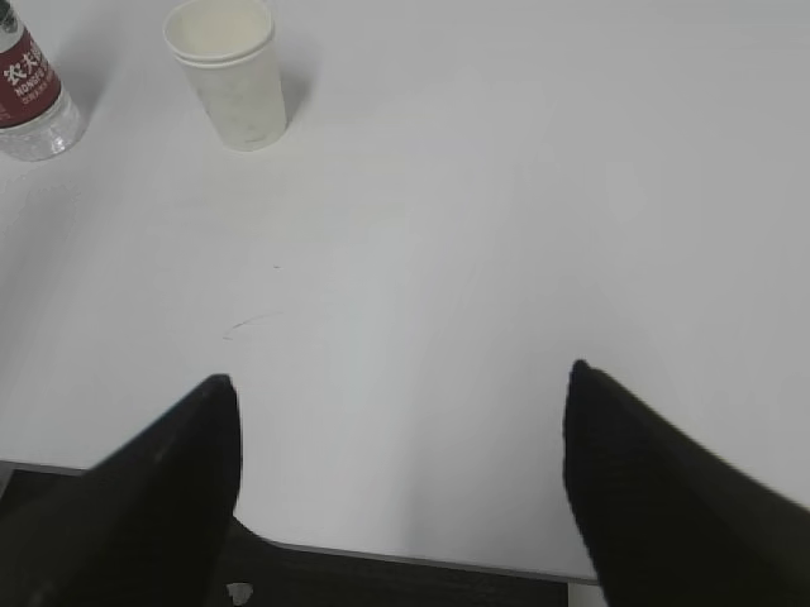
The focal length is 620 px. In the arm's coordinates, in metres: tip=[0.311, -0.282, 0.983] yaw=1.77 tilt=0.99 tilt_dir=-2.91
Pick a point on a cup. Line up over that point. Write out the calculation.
Cup: pixel (218, 38)
Going straight down, the gripper lands at: (422, 573)
Error right in the picture ≈ -0.133 m
Error up in the picture ≈ 0.343 m
Picture right, in the arm's axes = (cos(yaw), sin(yaw)) = (cos(1.77), sin(1.77)) = (-0.198, 0.980)
Picture up, in the arm's axes = (-sin(yaw), cos(yaw)) = (-0.980, -0.198)
Move = error right * picture right + error up * picture up = -0.133 * (-0.198, 0.980) + 0.343 * (-0.980, -0.198) = (-0.310, -0.198) m
New position = tip + move = (0.311, -0.282) + (-0.310, -0.198) = (0.001, -0.480) m
Distance to move = sqrt((-0.310)^2 + (-0.198)^2) = 0.368 m
Lined up to begin with (within 0.02 m)? 0.368 >= 0.02, so no
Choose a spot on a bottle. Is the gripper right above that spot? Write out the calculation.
Bottle: pixel (41, 119)
Going straight down, the gripper lands at: (422, 573)
Error right in the picture ≈ -0.264 m
Error up in the picture ≈ 0.302 m
Picture right, in the arm's axes = (cos(yaw), sin(yaw)) = (cos(1.77), sin(1.77)) = (-0.198, 0.980)
Picture up, in the arm's axes = (-sin(yaw), cos(yaw)) = (-0.980, -0.198)
Move = error right * picture right + error up * picture up = -0.264 * (-0.198, 0.980) + 0.302 * (-0.980, -0.198) = (-0.244, -0.319) m
New position = tip + move = (0.311, -0.282) + (-0.244, -0.319) = (0.067, -0.601) m
Distance to move = sqrt((-0.244)^2 + (-0.319)^2) = 0.402 m
Lined up (within 0.02 m)? 0.402 >= 0.02, so no
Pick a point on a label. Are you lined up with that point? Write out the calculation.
Label: pixel (29, 81)
Going straight down, the gripper lands at: (422, 573)
Error right in the picture ≈ -0.261 m
Error up in the picture ≈ 0.311 m
Picture right, in the arm's axes = (cos(yaw), sin(yaw)) = (cos(1.77), sin(1.77)) = (-0.198, 0.980)
Picture up, in the arm's axes = (-sin(yaw), cos(yaw)) = (-0.980, -0.198)
Move = error right * picture right + error up * picture up = -0.261 * (-0.198, 0.980) + 0.311 * (-0.980, -0.198) = (-0.253, -0.317) m
New position = tip + move = (0.311, -0.282) + (-0.253, -0.317) = (0.058, -0.599) m
Distance to move = sqrt((-0.253)^2 + (-0.317)^2) = 0.406 m
Lined up (within 0.02 m)? 0.406 >= 0.02, so no
